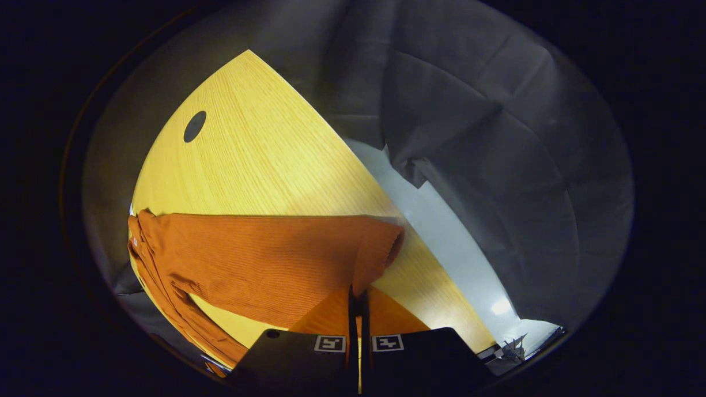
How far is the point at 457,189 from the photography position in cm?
64.8

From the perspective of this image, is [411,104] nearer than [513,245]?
Yes

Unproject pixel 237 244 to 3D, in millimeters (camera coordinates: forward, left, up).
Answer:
(162, 122, -54)

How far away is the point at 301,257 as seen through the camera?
0.151 metres

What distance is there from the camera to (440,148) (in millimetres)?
550

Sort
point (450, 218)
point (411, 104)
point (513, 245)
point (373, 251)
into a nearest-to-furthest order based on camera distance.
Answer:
point (373, 251) < point (411, 104) < point (513, 245) < point (450, 218)

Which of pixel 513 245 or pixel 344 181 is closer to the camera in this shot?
pixel 344 181

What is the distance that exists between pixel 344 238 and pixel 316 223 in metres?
0.028

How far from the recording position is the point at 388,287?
145mm

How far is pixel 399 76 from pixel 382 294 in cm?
52.9

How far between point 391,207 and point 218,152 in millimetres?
212

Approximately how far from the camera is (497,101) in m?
0.241

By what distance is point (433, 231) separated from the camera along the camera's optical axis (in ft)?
2.768

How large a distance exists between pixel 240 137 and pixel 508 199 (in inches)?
26.49

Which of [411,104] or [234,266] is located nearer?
[234,266]

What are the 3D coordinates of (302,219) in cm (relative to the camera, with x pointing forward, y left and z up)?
(15.6, 4.4, -2.0)

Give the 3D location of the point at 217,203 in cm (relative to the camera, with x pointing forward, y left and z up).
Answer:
(17.3, 15.8, -0.5)

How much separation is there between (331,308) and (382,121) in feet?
2.163

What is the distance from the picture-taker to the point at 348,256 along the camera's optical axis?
0.146m

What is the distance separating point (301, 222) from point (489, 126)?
455 mm

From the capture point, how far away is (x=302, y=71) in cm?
35.6

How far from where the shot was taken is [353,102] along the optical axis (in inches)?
21.59

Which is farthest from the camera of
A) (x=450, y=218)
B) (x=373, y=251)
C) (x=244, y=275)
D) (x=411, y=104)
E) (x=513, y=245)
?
(x=450, y=218)
